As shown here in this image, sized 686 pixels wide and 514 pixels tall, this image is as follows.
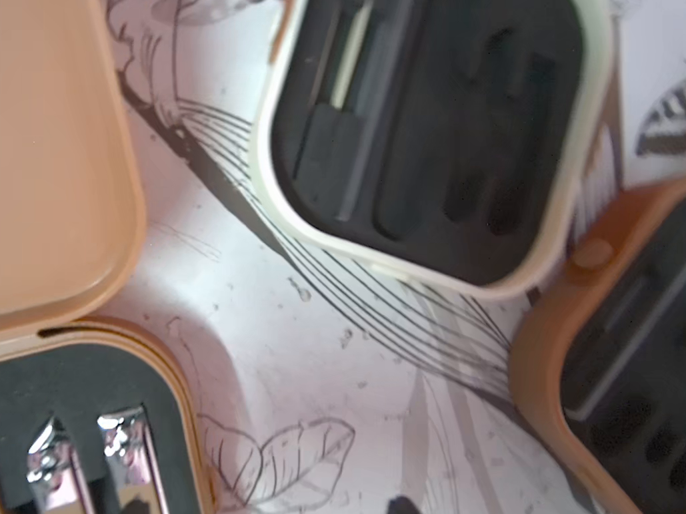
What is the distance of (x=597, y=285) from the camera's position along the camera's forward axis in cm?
16.7

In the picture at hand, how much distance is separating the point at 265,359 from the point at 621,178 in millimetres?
153

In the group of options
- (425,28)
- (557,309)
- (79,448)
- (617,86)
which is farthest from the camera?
(617,86)

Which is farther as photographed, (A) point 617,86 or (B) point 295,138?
(A) point 617,86

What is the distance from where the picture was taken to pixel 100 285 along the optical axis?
0.385 ft

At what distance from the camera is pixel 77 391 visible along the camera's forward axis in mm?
110

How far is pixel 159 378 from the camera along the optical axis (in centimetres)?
11.8

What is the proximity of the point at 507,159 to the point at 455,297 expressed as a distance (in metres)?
0.047

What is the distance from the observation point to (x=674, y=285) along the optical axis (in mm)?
185

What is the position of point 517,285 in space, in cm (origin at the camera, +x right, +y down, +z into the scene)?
(5.4, 0.9, 15.6)

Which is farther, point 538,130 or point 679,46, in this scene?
point 679,46

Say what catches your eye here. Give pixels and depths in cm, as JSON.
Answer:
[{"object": "cream case", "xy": [435, 88], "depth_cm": 14.9}, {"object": "open tan case", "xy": [53, 378], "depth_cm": 10.7}, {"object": "printed table cover", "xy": [295, 365], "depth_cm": 14.7}]

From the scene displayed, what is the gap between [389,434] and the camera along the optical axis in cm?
16.2

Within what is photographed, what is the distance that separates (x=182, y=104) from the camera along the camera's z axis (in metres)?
0.131

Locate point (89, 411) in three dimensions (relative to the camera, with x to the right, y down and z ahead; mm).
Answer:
(-69, 39, 111)

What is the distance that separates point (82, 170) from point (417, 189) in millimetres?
101

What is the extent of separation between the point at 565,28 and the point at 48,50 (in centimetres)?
16.2

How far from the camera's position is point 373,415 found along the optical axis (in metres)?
0.159
